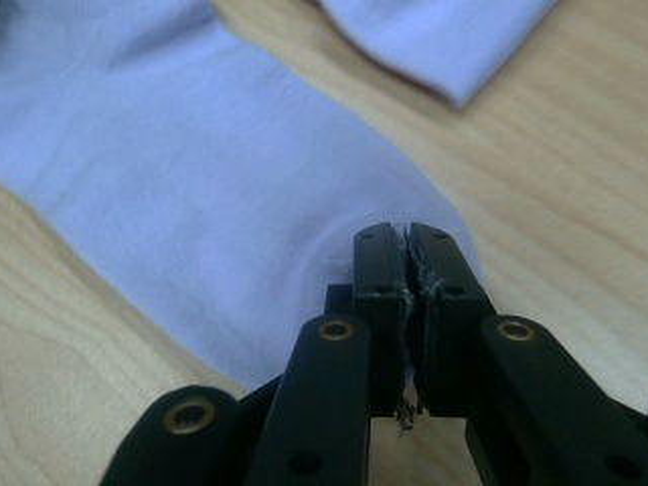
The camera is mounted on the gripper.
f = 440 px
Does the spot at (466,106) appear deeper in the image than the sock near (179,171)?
Yes.

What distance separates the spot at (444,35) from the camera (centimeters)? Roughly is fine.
14

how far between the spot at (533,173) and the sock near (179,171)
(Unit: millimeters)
101

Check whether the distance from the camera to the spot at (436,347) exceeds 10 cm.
No.

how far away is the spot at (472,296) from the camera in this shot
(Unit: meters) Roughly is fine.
0.07

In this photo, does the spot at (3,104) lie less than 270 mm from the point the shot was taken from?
Yes.

